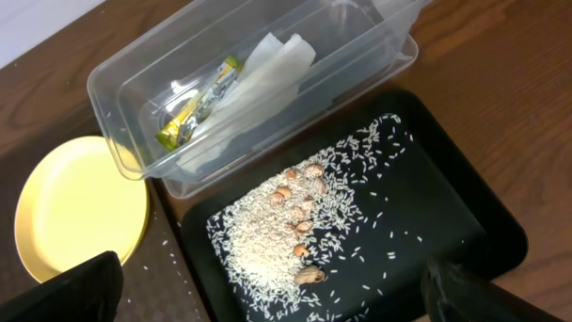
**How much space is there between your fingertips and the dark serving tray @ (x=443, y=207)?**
0.266 metres.

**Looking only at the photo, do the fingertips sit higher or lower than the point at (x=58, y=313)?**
Higher.

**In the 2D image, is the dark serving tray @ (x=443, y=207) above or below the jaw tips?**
Above.

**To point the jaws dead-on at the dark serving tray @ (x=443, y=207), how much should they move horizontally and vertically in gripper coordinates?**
0.171 metres to the right, 0.088 metres down.

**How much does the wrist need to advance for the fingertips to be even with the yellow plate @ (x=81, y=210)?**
0.254 metres.

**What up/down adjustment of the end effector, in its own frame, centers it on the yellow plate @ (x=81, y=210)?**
0.137 metres down.

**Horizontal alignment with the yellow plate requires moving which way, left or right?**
Left.

